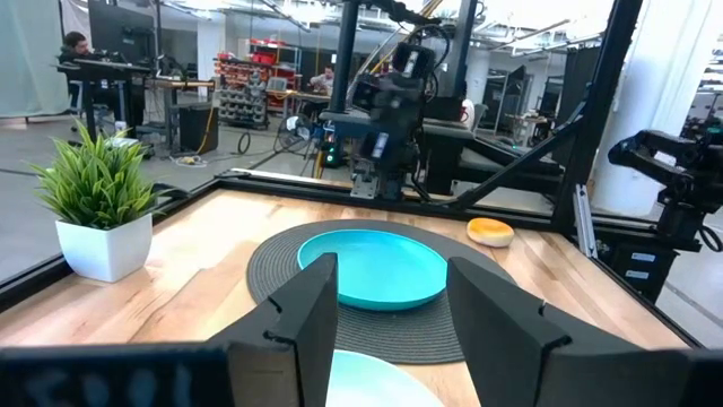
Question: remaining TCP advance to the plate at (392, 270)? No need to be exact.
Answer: Approx. 29 cm.

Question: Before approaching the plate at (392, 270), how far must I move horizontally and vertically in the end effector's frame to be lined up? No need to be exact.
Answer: Right by 2 cm, then down by 16 cm.

